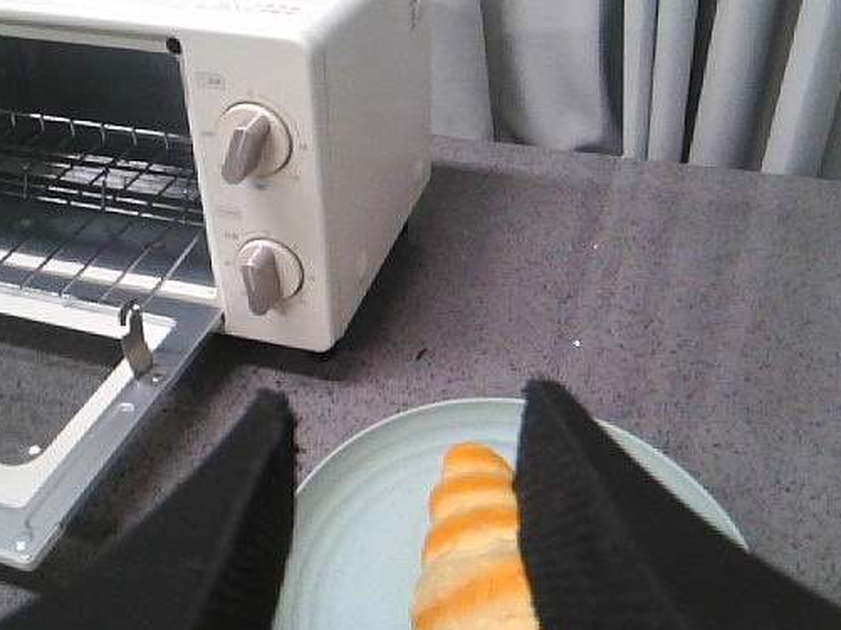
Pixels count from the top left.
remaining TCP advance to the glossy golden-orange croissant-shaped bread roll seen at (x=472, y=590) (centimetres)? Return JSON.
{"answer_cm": 13.8}
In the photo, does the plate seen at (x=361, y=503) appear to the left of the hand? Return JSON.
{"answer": true}
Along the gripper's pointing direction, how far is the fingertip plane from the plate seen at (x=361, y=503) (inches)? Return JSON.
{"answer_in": 8.4}
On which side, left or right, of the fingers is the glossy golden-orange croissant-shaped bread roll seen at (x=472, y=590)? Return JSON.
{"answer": "right"}
